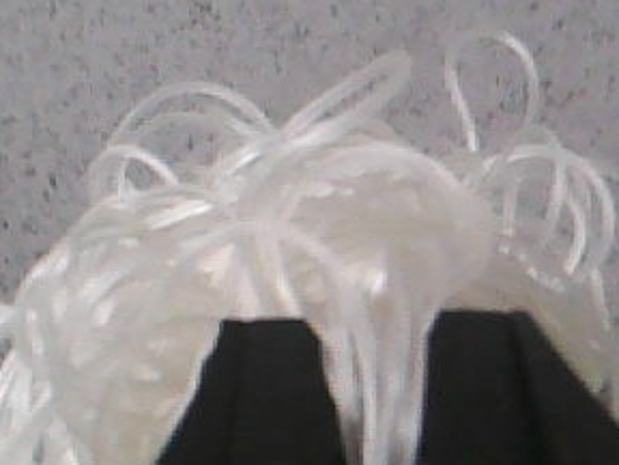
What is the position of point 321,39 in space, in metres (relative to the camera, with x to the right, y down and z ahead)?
(0.004, -0.075, 0.409)

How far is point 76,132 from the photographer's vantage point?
1.286 ft

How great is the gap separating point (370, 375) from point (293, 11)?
0.313 metres

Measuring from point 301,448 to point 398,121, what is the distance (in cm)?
30.0

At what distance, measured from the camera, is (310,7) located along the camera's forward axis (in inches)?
16.46

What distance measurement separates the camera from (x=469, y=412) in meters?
0.097

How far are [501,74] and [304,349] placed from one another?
30.5 centimetres

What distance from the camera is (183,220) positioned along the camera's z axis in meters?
0.149

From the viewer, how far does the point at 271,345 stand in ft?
0.353

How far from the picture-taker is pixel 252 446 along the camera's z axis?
92mm

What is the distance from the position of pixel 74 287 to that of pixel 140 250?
0.041ft

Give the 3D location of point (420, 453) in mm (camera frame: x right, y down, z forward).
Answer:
(9, 18, 92)

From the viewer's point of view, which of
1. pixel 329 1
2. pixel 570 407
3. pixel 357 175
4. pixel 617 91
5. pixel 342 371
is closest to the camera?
pixel 570 407

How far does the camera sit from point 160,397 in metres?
0.144

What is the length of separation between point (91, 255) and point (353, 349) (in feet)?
0.162

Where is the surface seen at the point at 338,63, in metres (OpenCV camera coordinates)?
(0.011, -0.064, 0.401)

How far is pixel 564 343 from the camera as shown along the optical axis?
0.169 m

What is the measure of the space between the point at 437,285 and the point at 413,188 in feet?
0.060

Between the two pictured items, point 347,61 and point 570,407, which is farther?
point 347,61

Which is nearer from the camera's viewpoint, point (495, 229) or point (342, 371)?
point (342, 371)

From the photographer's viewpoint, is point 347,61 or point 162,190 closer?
point 162,190

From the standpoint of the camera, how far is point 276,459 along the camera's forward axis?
9.0 cm

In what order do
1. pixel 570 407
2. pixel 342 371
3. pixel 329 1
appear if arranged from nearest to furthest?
pixel 570 407, pixel 342 371, pixel 329 1
